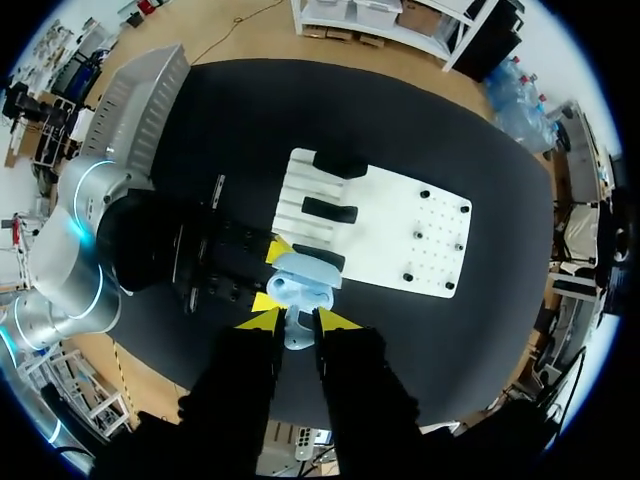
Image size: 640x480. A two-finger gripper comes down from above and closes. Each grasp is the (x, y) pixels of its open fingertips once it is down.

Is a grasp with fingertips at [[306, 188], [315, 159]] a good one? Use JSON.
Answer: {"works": false, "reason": "misses"}

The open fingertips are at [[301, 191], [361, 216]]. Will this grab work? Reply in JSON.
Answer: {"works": true}

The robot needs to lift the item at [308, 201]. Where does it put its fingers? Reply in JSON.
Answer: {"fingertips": [[324, 227], [331, 196]]}

